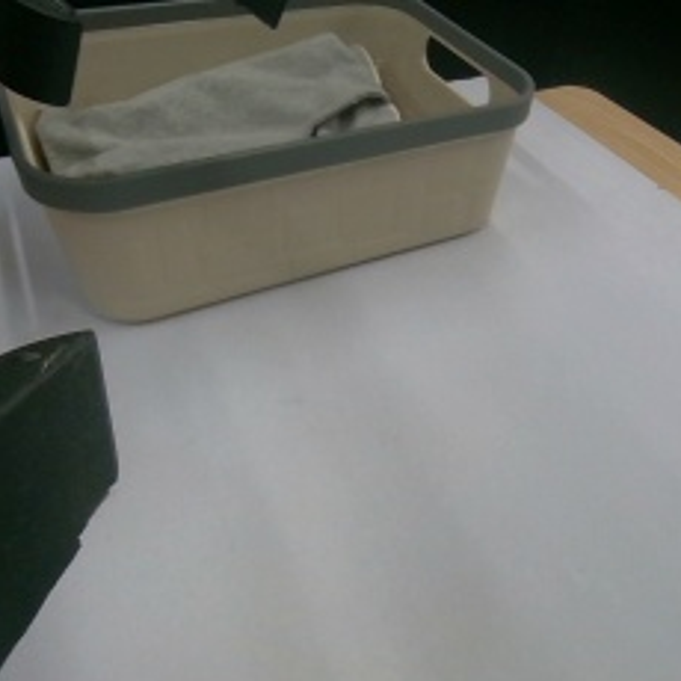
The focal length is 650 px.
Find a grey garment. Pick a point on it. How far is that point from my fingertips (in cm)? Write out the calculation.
Where the fingertips would meet: at (435, 392), depth ~ 11.2 cm
Grey garment: at (300, 93), depth ~ 43.0 cm
Ahead = object depth - fingertip depth = 43.0 - 11.2 = 31.8 cm
Right of the fingertips ~ -6.5 cm
Down from the fingertips ~ -18.2 cm
Distance = sqrt(ahead**2 + right**2 + down**2) = sqrt(31.8**2 + (-6.5)**2 + (-18.2)**2) = 37.2 cm
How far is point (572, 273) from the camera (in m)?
0.390
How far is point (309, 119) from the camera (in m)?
0.420
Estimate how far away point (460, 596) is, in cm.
24.5
